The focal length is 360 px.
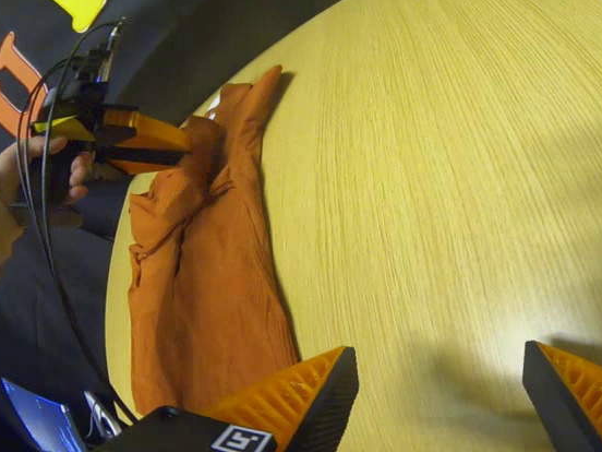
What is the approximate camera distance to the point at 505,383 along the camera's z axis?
0.138 meters

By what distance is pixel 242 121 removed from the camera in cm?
42.6

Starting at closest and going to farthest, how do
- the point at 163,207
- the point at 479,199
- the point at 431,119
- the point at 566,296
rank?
1. the point at 566,296
2. the point at 479,199
3. the point at 431,119
4. the point at 163,207

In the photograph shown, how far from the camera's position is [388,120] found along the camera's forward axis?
0.893 feet

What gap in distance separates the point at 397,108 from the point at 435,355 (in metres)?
0.218

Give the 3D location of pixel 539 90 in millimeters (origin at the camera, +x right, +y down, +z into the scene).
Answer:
(148, -104, 173)

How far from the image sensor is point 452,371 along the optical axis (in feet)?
0.535

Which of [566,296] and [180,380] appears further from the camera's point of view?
[180,380]

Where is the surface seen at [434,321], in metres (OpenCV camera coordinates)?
(0.072, 0.063, 0.181)

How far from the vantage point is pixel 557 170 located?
0.150m

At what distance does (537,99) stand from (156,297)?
20.72 inches

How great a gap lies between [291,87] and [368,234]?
292 millimetres

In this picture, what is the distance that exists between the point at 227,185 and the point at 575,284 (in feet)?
1.205

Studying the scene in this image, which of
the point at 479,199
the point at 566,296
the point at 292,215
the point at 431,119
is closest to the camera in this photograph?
the point at 566,296

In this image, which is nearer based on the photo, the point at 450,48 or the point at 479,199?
the point at 479,199

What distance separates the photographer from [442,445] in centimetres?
15.0

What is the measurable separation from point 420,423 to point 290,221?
8.38 inches

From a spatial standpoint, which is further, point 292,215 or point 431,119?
point 292,215

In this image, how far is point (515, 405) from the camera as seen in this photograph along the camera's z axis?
0.130 meters

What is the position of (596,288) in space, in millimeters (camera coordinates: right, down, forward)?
(132, 37, 117)

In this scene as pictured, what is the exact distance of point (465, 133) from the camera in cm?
20.9

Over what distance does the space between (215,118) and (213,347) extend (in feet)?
1.400

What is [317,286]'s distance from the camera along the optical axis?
0.263 metres
